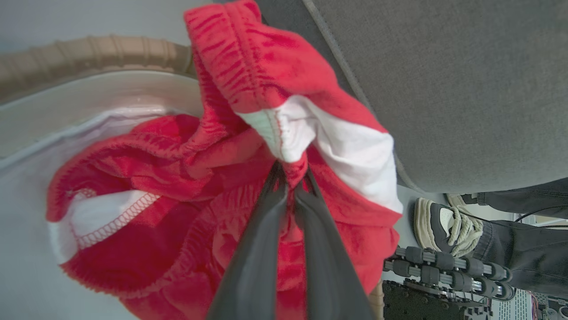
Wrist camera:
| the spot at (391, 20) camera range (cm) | 17.6 |
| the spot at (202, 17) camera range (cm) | 7.7 |
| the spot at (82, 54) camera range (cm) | 6.5 |
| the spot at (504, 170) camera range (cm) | 21.4 |
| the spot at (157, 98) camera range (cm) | 10.8 |
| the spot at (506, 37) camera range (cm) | 14.8 |
